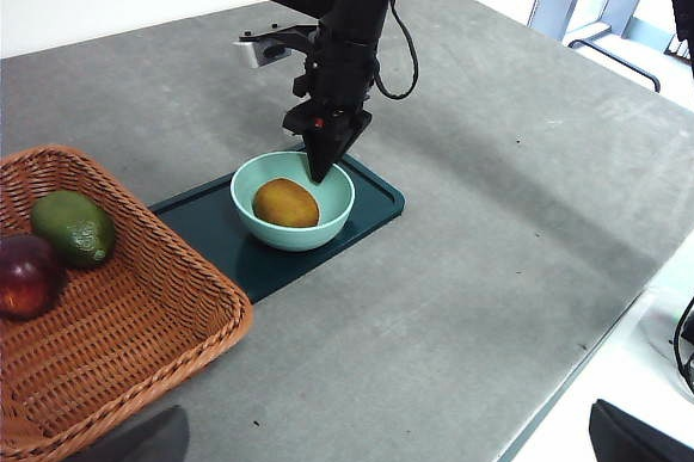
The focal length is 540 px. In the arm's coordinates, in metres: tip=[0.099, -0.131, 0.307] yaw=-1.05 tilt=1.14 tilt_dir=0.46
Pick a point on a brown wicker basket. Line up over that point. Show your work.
Brown wicker basket: at (136, 322)
Going straight down, the gripper lands: below the picture
Offset right in the picture ≈ -0.184 m
Offset up in the picture ≈ 0.238 m
Picture right, in the arm's axes = (cos(yaw), sin(yaw)) = (cos(-1.05), sin(-1.05)) = (0.498, -0.867)
Picture up, in the arm's axes = (-sin(yaw), cos(yaw)) = (0.867, 0.498)
Move = offset right * picture right + offset up * picture up = -0.184 * (0.498, -0.867) + 0.238 * (0.867, 0.498) = (0.115, 0.278) m
Goal = tip + move = (0.099, -0.131) + (0.115, 0.278) = (0.214, 0.147) m
Distance to move = sqrt(0.115^2 + 0.278^2) = 0.301 m
Lined up before moving (within 0.02 m)? 0.301 >= 0.02, so no
